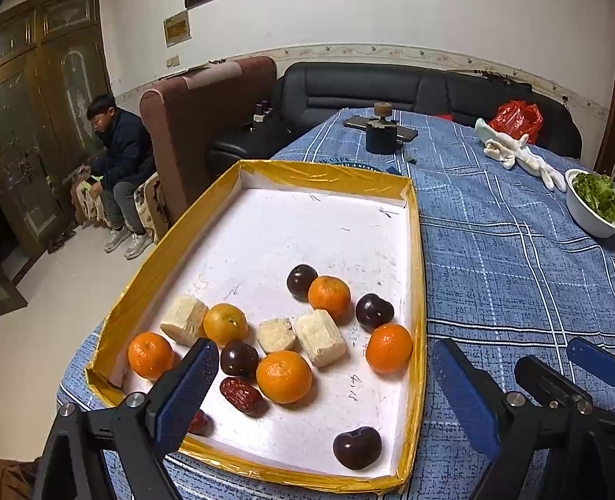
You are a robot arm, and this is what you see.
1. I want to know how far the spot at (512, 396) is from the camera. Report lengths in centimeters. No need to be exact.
roughly 6 cm
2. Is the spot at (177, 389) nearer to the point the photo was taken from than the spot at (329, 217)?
yep
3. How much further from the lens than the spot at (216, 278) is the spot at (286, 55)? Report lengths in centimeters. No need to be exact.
roughly 130 cm
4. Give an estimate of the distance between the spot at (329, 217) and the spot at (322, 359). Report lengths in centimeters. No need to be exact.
roughly 18 cm
